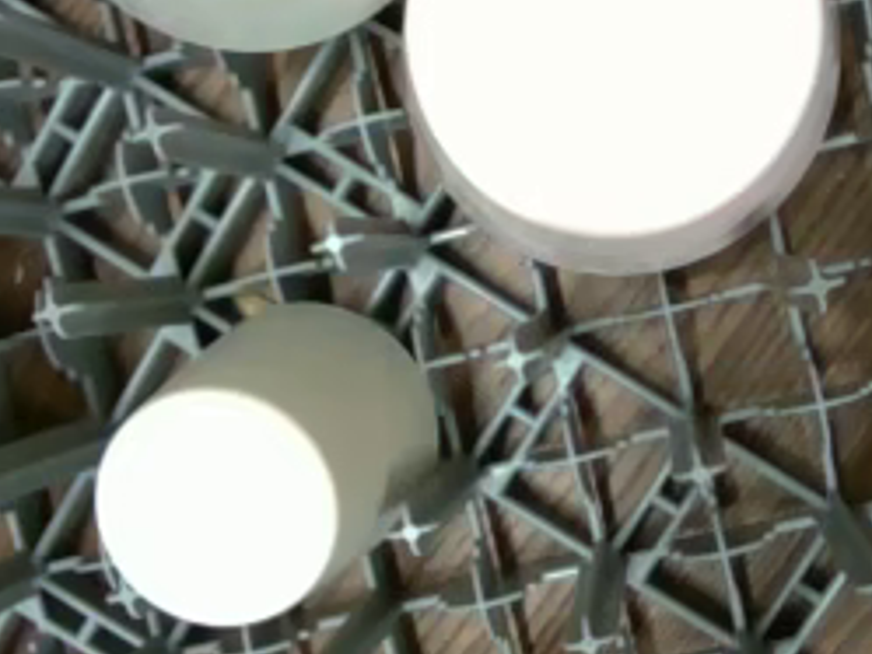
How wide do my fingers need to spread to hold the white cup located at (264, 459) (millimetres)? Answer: Something like 58 mm.
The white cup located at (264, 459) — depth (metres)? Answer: It's roughly 0.257 m from the lens.
